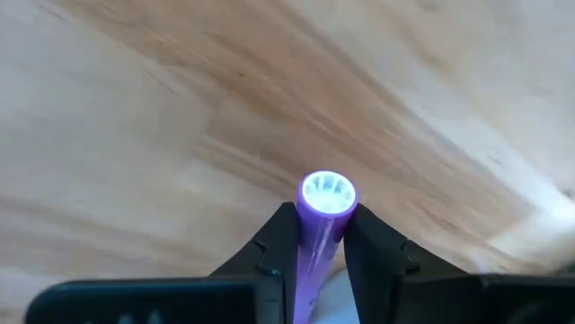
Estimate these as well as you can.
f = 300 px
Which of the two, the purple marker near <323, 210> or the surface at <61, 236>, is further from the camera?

surface at <61, 236>

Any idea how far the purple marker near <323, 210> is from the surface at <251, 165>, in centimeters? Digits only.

3.6

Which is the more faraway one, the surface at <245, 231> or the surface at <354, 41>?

surface at <245, 231>

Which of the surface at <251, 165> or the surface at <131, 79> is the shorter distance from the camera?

surface at <131, 79>

